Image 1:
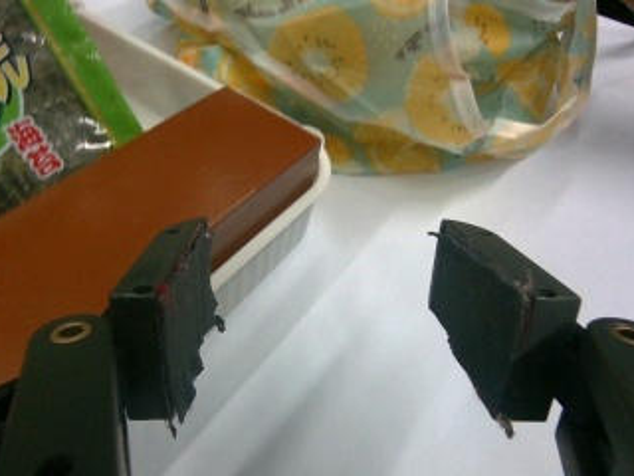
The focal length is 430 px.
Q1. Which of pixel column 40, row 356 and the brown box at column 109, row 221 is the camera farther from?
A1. Ranking pixel column 40, row 356 and the brown box at column 109, row 221 by depth, the farther comes out as the brown box at column 109, row 221.

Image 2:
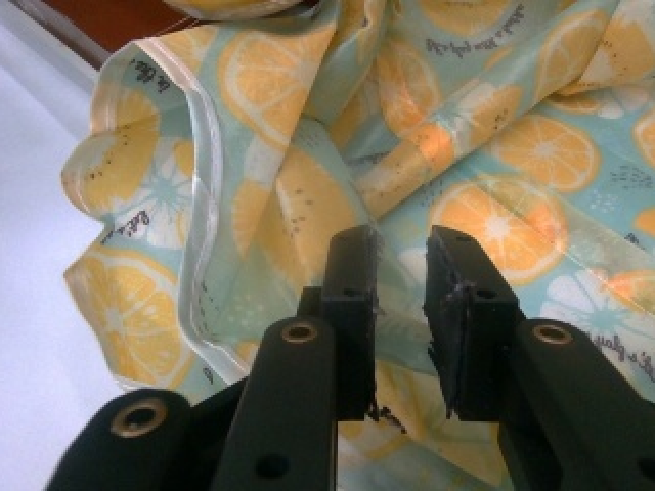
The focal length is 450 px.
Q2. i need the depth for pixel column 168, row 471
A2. Pixel column 168, row 471 sits 2.0 inches from the camera.

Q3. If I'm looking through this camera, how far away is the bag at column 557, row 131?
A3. The camera sees the bag at column 557, row 131 at a depth of 7.6 inches.

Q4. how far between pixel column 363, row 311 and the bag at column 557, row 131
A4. A straight line from pixel column 363, row 311 to the bag at column 557, row 131 would be 6.4 inches long.

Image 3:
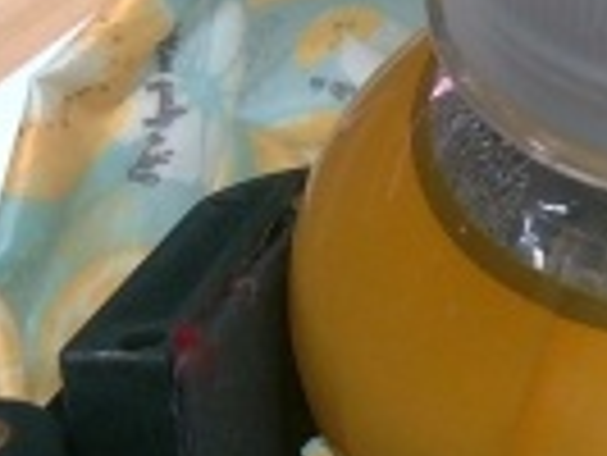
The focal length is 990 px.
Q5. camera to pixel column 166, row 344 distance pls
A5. Pixel column 166, row 344 has a depth from the camera of 2.9 inches.

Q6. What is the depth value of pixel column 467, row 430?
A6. The estimated depth of pixel column 467, row 430 from the camera is 2.8 inches.

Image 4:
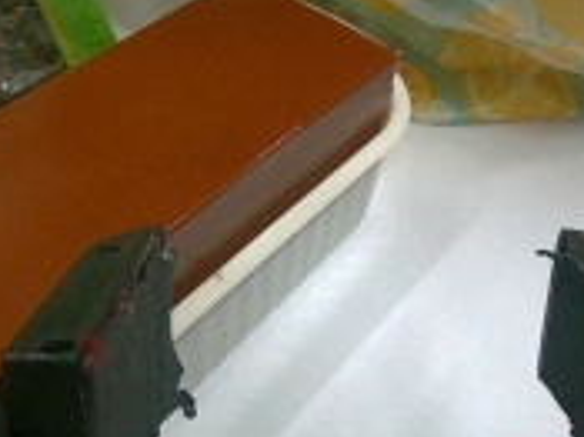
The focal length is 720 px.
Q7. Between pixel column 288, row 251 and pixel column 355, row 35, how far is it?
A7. Between pixel column 355, row 35 and pixel column 288, row 251, the distance is 2.1 inches.

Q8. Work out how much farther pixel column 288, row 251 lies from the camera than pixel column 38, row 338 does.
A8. In this image, pixel column 288, row 251 is behind pixel column 38, row 338 by roughly 4.0 inches.

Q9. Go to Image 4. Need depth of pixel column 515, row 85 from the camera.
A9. Pixel column 515, row 85 lies at roughly 9.2 inches from the camera.

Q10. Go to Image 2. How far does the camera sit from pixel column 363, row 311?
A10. From the lens, pixel column 363, row 311 is about 3.0 inches away.

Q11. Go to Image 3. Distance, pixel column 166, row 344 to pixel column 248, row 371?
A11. The straight-line distance between pixel column 166, row 344 and pixel column 248, row 371 is 0.4 inches.

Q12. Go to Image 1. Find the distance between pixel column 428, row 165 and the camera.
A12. Measured from the camera, pixel column 428, row 165 is 9.3 inches away.

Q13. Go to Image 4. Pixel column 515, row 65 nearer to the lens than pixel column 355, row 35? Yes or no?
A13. no

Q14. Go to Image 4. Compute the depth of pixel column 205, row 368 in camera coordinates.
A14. The camera depth at pixel column 205, row 368 is 6.6 inches.

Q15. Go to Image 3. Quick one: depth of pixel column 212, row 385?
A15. In camera coordinates, pixel column 212, row 385 has a depth of 3.0 inches.

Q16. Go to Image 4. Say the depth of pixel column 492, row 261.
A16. From where the picture was taken, pixel column 492, row 261 is about 8.1 inches away.

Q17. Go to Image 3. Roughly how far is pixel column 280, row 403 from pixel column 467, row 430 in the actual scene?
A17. The segment joining pixel column 280, row 403 and pixel column 467, row 430 has a length of 0.9 inches.

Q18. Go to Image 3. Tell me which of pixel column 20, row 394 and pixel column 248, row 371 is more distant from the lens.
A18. From the camera's viewpoint, the farther of pixel column 20, row 394 and pixel column 248, row 371 is pixel column 20, row 394.

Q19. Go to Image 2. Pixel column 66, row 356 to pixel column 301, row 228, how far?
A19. The distance separating pixel column 66, row 356 and pixel column 301, row 228 is roughly 4.2 inches.

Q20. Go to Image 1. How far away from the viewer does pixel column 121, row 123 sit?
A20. The image puts pixel column 121, row 123 at a depth of 6.4 inches.

